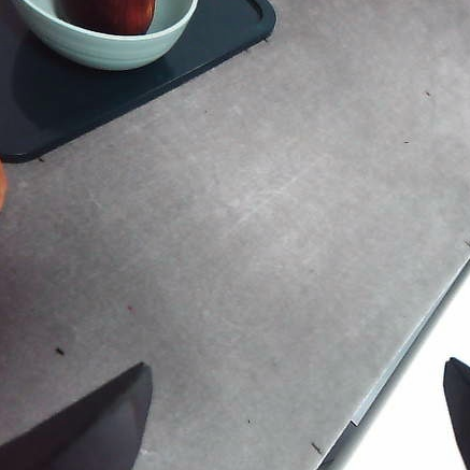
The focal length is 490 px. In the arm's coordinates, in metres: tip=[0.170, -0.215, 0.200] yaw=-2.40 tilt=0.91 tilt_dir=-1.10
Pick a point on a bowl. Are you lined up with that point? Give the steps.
Bowl: pixel (91, 48)
Where the gripper would land if lowered straight down: (195, 458)
Error right in the image ≈ -0.094 m
Error up in the image ≈ 0.218 m
Image right, in the arm's axes = (cos(yaw), sin(yaw)) = (cos(-2.40), sin(-2.40)) = (-0.737, -0.675)
Image up, in the arm's axes = (-sin(yaw), cos(yaw)) = (0.675, -0.737)
Move = error right * image right + error up * image up = -0.094 * (-0.737, -0.675) + 0.218 * (0.675, -0.737) = (0.216, -0.097) m
Target = tip + move = (0.170, -0.215) + (0.216, -0.097) = (0.386, -0.312) m
Distance to move = sqrt(0.216^2 + (-0.097)^2) = 0.237 m
Lined up (within 0.02 m)? 0.237 >= 0.02, so no
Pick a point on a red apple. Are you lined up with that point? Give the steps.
Red apple: pixel (123, 16)
Where the gripper would land if lowered straight down: (195, 458)
Error right in the image ≈ -0.083 m
Error up in the image ≈ 0.258 m
Image right, in the arm's axes = (cos(yaw), sin(yaw)) = (cos(-2.40), sin(-2.40)) = (-0.737, -0.675)
Image up, in the arm's axes = (-sin(yaw), cos(yaw)) = (0.675, -0.737)
Move = error right * image right + error up * image up = -0.083 * (-0.737, -0.675) + 0.258 * (0.675, -0.737) = (0.235, -0.134) m
Target = tip + move = (0.170, -0.215) + (0.235, -0.134) = (0.405, -0.349) m
Distance to move = sqrt(0.235^2 + (-0.134)^2) = 0.271 m
Lined up (within 0.02 m)? 0.271 >= 0.02, so no
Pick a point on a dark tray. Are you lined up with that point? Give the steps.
Dark tray: pixel (27, 97)
Where the gripper would land if lowered straight down: (195, 458)
Error right in the image ≈ -0.132 m
Error up in the image ≈ 0.207 m
Image right, in the arm's axes = (cos(yaw), sin(yaw)) = (cos(-2.40), sin(-2.40)) = (-0.737, -0.675)
Image up, in the arm's axes = (-sin(yaw), cos(yaw)) = (0.675, -0.737)
Move = error right * image right + error up * image up = -0.132 * (-0.737, -0.675) + 0.207 * (0.675, -0.737) = (0.237, -0.063) m
Target = tip + move = (0.170, -0.215) + (0.237, -0.063) = (0.407, -0.278) m
Distance to move = sqrt(0.237^2 + (-0.063)^2) = 0.245 m
Lined up (within 0.02 m)? 0.245 >= 0.02, so no
